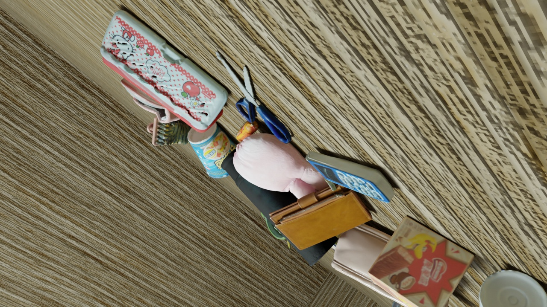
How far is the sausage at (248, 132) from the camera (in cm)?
67.6
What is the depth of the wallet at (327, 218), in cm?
59.9
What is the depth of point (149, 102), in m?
0.760
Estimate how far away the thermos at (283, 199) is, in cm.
70.7
